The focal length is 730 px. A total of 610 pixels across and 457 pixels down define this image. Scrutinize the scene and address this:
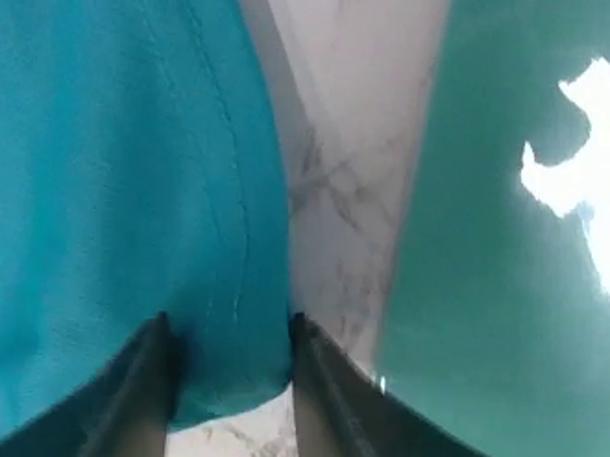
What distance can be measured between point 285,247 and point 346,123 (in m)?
0.027

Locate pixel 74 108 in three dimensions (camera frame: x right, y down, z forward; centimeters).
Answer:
(-4.6, -2.4, 14.0)

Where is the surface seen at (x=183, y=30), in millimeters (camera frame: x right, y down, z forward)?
(-22, -36, 131)

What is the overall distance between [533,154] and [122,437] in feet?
0.277

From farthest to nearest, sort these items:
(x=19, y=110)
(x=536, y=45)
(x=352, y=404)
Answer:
(x=19, y=110), (x=536, y=45), (x=352, y=404)

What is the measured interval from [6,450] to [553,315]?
0.328ft

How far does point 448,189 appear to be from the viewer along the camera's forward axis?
0.135m

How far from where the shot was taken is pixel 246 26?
0.131m

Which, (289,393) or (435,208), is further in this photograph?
(289,393)

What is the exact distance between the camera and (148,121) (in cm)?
13.8

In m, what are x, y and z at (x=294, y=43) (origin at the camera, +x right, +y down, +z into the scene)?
(-0.002, -0.034, 0.132)

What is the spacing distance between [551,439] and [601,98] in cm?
6.8

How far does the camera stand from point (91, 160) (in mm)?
142

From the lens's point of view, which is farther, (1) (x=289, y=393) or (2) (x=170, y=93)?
(1) (x=289, y=393)

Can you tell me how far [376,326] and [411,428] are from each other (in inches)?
2.25

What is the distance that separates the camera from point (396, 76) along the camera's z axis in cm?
13.0

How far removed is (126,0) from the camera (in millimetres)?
130

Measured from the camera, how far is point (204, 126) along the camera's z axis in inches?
5.34

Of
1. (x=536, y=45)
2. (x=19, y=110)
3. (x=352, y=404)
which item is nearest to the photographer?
(x=352, y=404)

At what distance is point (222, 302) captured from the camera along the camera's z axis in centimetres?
14.5

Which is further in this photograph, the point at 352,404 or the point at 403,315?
the point at 403,315

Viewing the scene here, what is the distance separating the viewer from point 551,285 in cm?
13.7

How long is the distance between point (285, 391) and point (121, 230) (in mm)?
50
